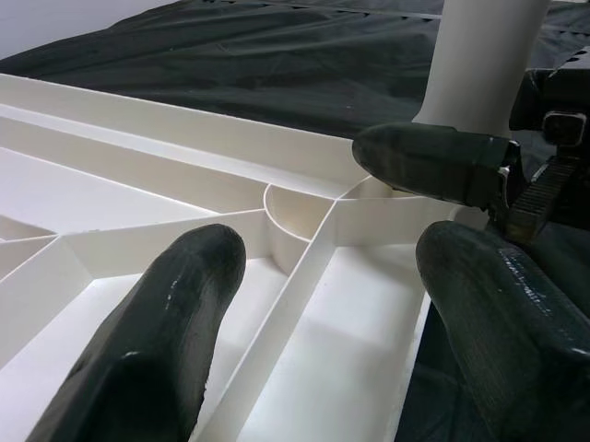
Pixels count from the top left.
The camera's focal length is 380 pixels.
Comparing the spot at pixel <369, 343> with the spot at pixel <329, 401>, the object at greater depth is the spot at pixel <369, 343>.
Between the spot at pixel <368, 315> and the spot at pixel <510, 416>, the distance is 0.10 m.
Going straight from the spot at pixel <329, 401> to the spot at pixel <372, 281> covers 0.06 m.
